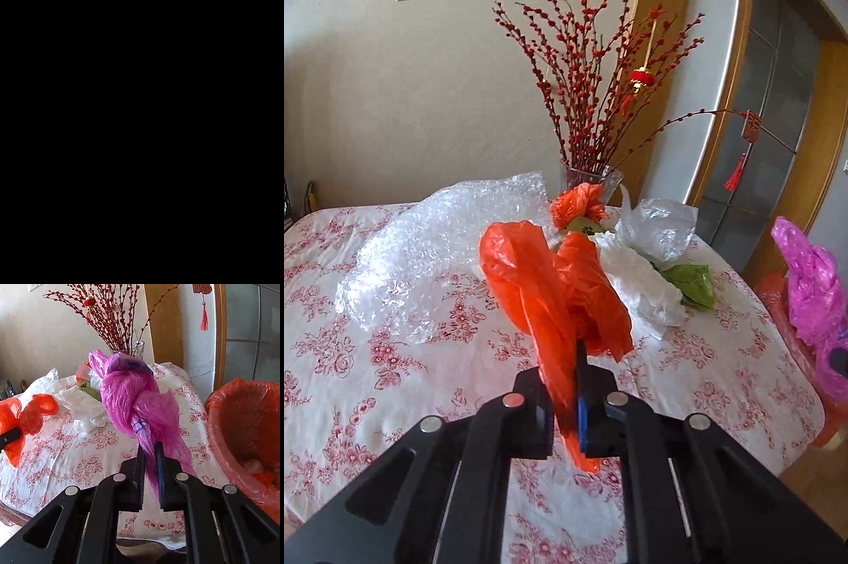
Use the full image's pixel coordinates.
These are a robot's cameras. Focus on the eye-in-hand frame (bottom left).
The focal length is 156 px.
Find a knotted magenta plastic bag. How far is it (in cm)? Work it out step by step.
Pixel: (126, 395)
Edges: (116, 428), (174, 398)
Size in pixels = √((174 − 116)² + (428 − 398)²) = 65 px
Real size ≈ 5.4 cm
Depth = focal length × real size / size in pixels = 156 × 5.4 / 65 = 13.0 cm
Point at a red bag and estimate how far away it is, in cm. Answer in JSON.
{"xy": [214, 405], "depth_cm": 25.2}
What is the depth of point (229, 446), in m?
0.36
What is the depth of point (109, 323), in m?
0.46
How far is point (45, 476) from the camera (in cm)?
18.5
